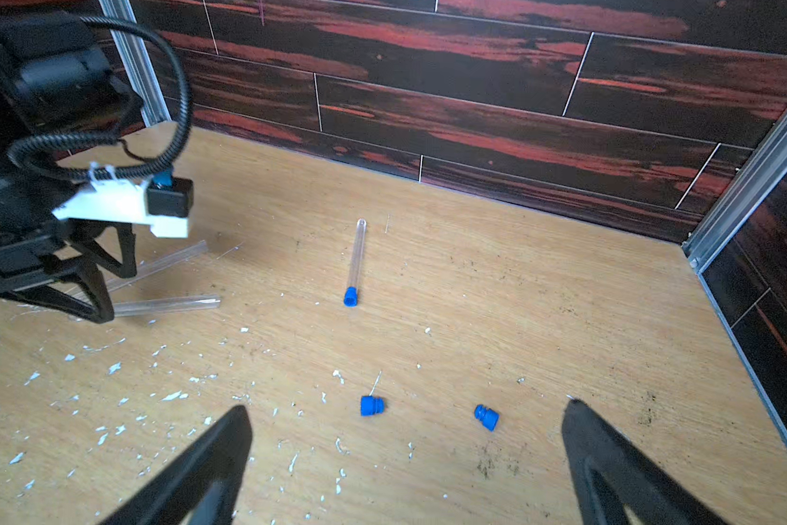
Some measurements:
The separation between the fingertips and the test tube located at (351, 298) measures 11.6 in.
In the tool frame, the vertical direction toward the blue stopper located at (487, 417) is down.
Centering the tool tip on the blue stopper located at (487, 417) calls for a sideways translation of 3.1 in right.
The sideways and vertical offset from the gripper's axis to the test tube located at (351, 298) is 2.4 in left and 5.7 in down.
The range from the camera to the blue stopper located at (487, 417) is 11.5 in.
